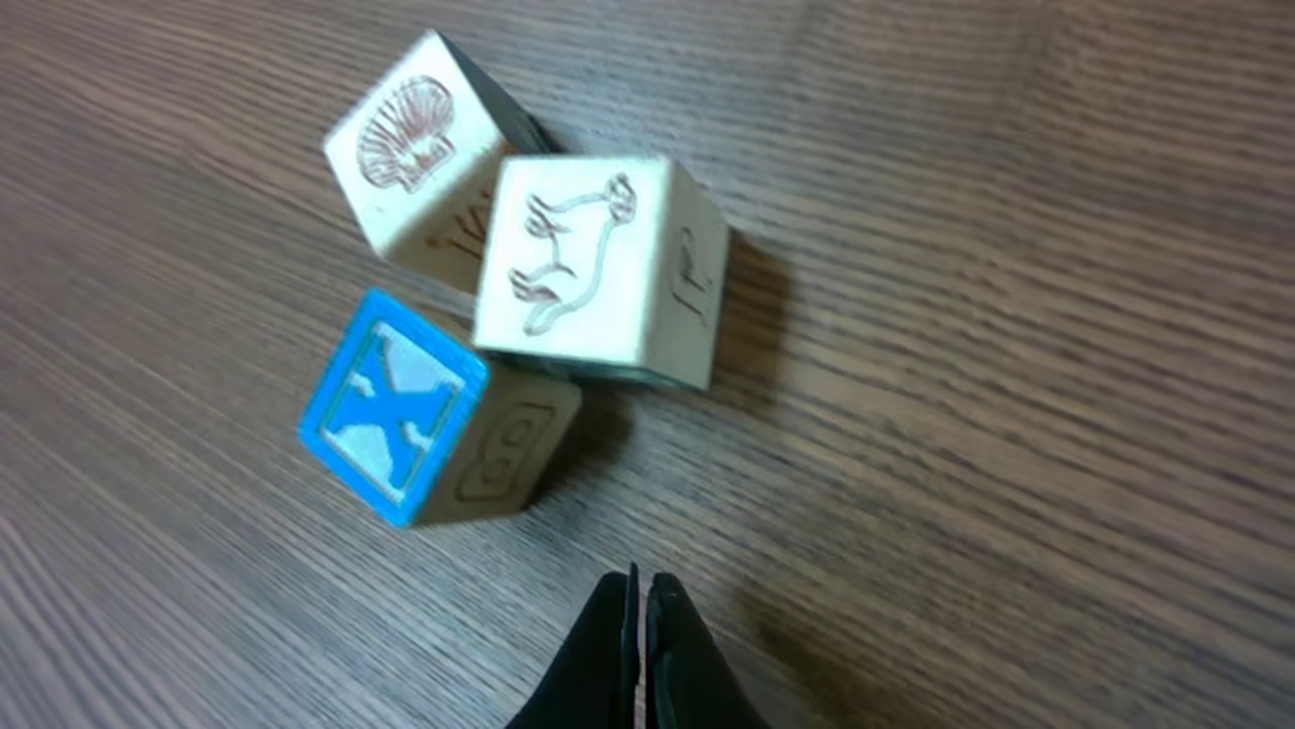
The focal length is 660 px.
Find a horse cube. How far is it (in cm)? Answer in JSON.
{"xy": [603, 264], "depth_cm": 9.4}
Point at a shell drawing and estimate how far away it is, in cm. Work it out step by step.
Location: (407, 148)
Edge pixels: (366, 178), (451, 94)
Apparent span = √((451 - 366)² + (178 - 94)²) = 120 px
Actual span ≈ 2.1 cm
Distance = focal length × actual span / apparent span = 660 × 2.1 / 120 = 11.6 cm
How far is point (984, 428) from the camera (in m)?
0.10
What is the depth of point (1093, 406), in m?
0.09
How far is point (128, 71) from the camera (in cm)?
20.5
